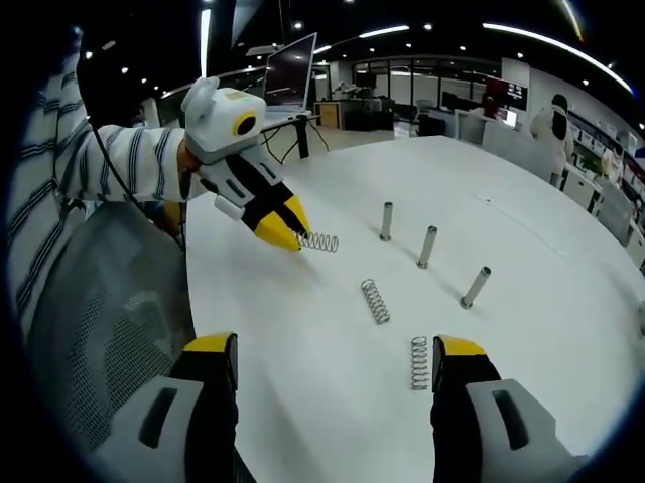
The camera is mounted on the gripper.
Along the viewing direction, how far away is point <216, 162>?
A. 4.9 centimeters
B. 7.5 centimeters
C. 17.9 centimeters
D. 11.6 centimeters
C
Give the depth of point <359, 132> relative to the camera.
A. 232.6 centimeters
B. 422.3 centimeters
B
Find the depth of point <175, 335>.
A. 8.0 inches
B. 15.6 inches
A
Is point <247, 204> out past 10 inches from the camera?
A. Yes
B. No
B
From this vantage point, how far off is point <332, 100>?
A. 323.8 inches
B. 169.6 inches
B
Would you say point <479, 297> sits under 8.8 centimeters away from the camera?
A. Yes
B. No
B
